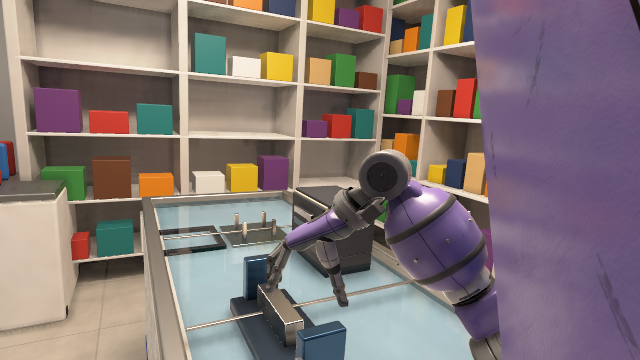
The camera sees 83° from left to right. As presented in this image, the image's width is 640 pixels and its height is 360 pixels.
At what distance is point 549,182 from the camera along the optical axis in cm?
5.0

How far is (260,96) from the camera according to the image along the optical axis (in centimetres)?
318.5

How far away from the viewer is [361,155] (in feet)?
11.48

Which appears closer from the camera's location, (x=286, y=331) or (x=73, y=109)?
(x=286, y=331)

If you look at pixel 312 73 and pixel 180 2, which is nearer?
pixel 180 2

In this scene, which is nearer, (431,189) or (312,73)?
(431,189)

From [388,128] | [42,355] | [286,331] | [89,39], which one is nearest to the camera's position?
[286,331]

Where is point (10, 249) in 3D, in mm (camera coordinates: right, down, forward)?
(-1620, 364, 1895)

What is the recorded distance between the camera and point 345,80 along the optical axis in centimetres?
302.1

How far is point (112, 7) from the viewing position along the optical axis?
2573 mm

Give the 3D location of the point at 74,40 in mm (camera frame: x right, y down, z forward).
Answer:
(-1702, -967, 2510)

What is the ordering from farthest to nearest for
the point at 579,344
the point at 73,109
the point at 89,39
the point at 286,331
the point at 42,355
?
the point at 89,39 > the point at 73,109 > the point at 42,355 > the point at 286,331 > the point at 579,344

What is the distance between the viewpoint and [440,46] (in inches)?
106.33

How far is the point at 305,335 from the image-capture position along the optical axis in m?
0.57

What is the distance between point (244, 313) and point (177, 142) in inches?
83.85

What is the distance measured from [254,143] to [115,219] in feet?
4.16

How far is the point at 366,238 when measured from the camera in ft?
3.57

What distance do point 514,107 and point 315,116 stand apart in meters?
3.46

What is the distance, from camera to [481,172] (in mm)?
2410

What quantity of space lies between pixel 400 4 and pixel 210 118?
1829 millimetres

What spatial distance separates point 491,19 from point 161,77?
3096 millimetres

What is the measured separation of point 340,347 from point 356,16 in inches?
112.95

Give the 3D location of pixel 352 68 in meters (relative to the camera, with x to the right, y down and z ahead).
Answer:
(0.272, -0.933, 3.030)
